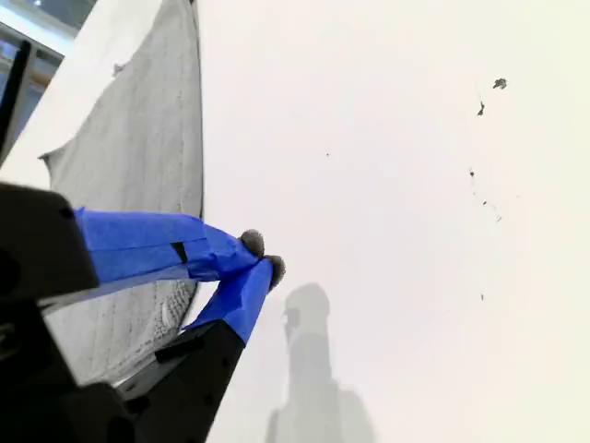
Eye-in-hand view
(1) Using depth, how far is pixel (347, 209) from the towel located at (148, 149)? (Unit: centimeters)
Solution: My estimate is 21.6 centimeters.
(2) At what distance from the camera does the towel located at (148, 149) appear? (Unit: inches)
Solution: I'd say 12.6 inches.
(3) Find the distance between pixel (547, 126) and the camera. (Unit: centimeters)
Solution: I'd say 11.6 centimeters.
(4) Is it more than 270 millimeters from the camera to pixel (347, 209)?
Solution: no
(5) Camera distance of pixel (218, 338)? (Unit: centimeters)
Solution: 9.5 centimeters, roughly.
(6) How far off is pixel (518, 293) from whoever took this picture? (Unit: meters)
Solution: Pixel (518, 293) sits about 0.109 meters away.
